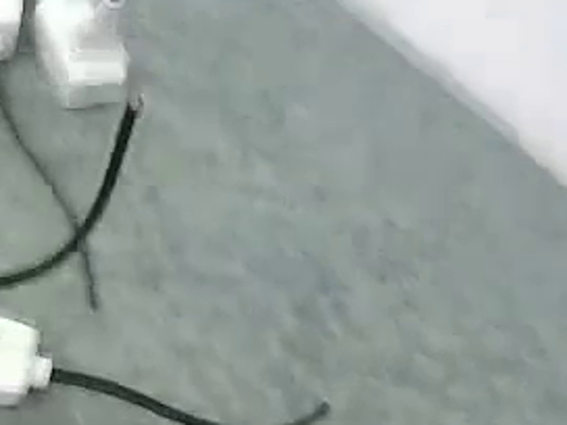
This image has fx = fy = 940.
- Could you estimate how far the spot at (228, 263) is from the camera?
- about 41.4 cm
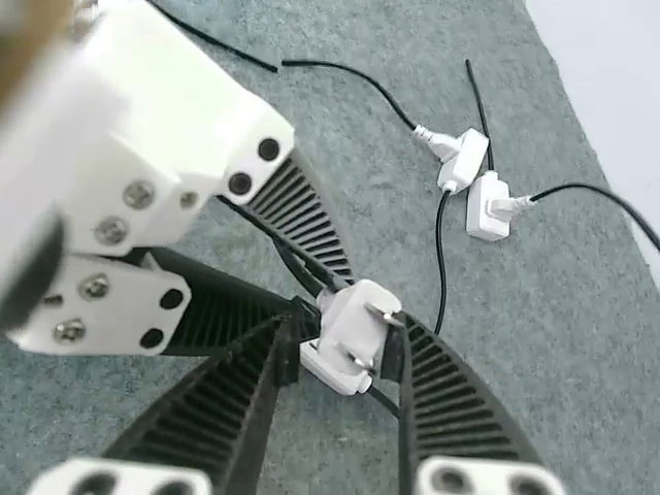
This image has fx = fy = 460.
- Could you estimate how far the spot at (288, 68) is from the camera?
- about 36.5 cm
